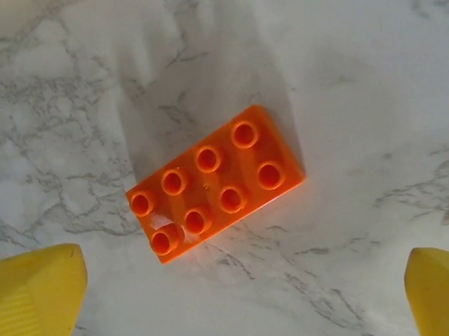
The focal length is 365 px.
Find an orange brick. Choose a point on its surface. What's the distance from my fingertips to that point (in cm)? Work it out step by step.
Where the fingertips would meet: at (246, 266), depth ~ 9.3 cm
Orange brick: at (216, 183), depth ~ 12.8 cm
Ahead = object depth - fingertip depth = 12.8 - 9.3 = 3.5 cm
Right of the fingertips ~ -1.0 cm
Down from the fingertips ~ -1.6 cm
Total distance = sqrt(ahead**2 + right**2 + down**2) = sqrt(3.5**2 + (-1.0)**2 + (-1.6)**2) = 4.0 cm
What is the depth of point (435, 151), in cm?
11.7
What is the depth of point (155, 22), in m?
0.149
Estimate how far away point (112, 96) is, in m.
0.155
